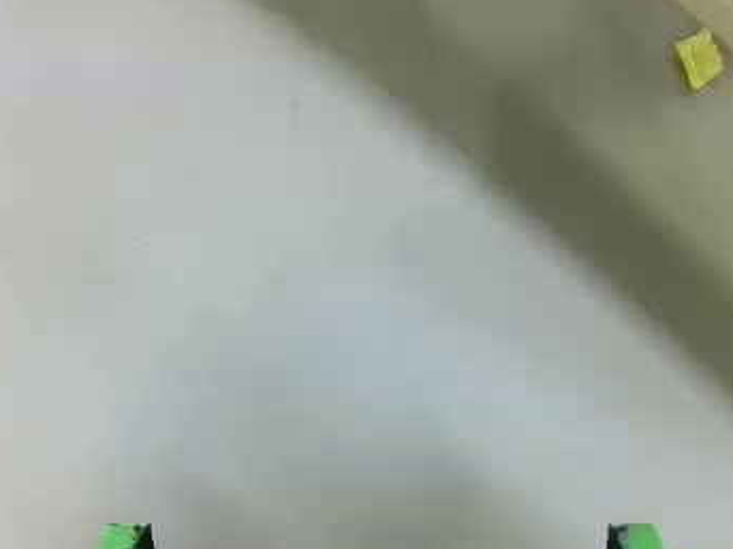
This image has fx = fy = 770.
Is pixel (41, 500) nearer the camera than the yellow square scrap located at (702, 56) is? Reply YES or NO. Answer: YES.
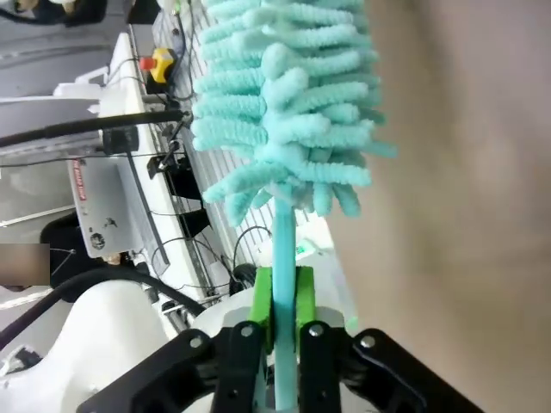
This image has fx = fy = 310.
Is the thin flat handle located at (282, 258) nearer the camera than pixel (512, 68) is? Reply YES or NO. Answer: YES.
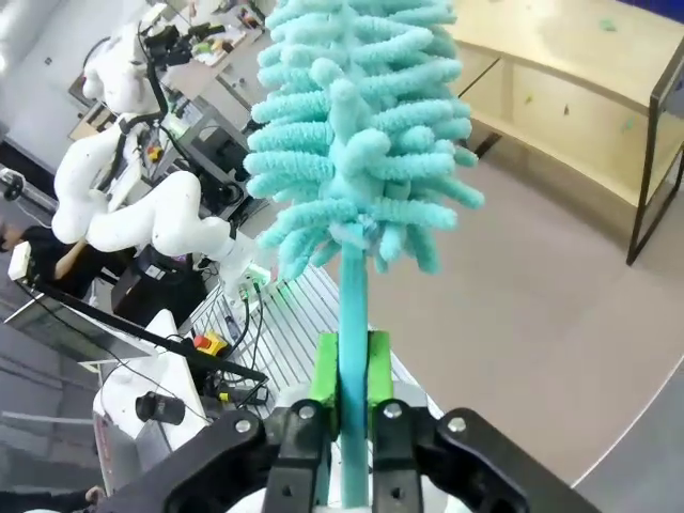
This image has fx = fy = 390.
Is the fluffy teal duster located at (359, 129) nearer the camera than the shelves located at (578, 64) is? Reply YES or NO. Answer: YES.
